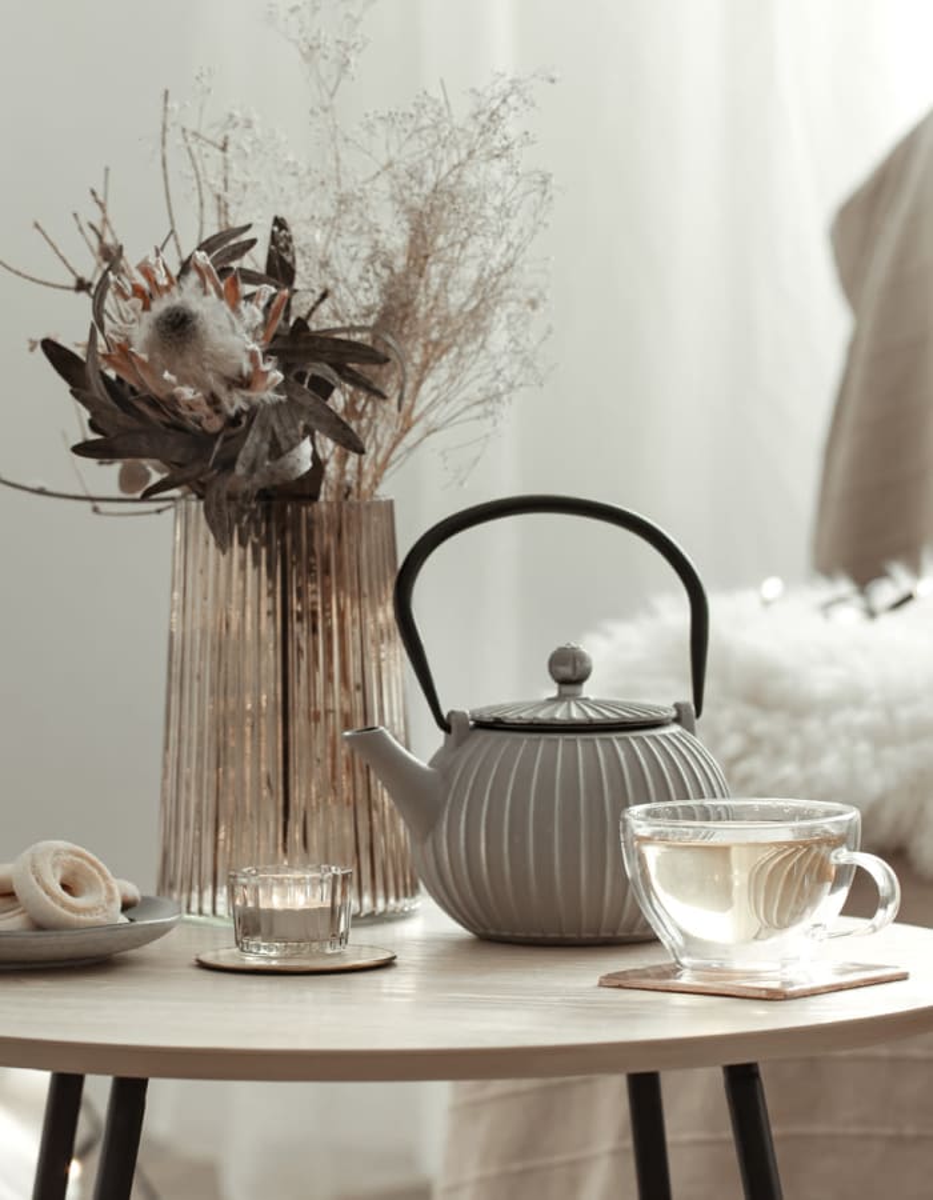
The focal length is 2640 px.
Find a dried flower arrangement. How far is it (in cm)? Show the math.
Position in the image: (212, 376)
Endpoints: (44, 339), (361, 443)
Size in pixels = sqrt((361 - 44)^2 + (443 - 339)^2) = 334 px
Physical size ≈ 16.7 cm
Distance from the camera = focal length * physical size / size in pixels = 2640 * 16.7 / 334 = 132.0 cm
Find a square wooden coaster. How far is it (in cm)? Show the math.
Position in the image: (752, 984)
Endpoints: (600, 984), (907, 976)
Size in pixels = sqrt((907 - 600)^2 + (984 - 976)^2) = 307 px
Physical size ≈ 13.1 cm
Distance from the camera = focal length * physical size / size in pixels = 2640 * 13.1 / 307 = 112.7 cm
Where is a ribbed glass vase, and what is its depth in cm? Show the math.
Position in the image: (283, 703)
Endpoints: (223, 915), (291, 503)
Size in pixels = sqrt((291 - 223)^2 + (915 - 503)^2) = 418 px
Physical size ≈ 21.6 cm
Distance from the camera = focal length * physical size / size in pixels = 2640 * 21.6 / 418 = 136.4 cm
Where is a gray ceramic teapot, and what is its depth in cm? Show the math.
Position in the image: (540, 772)
Endpoints: (516, 940), (584, 500)
Size in pixels = sqrt((584 - 516)^2 + (940 - 500)^2) = 445 px
Physical size ≈ 21.2 cm
Distance from the camera = focal length * physical size / size in pixels = 2640 * 21.2 / 445 = 125.8 cm
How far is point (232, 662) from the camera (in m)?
1.37
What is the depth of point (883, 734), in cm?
158.4
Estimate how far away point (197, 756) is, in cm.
137.0
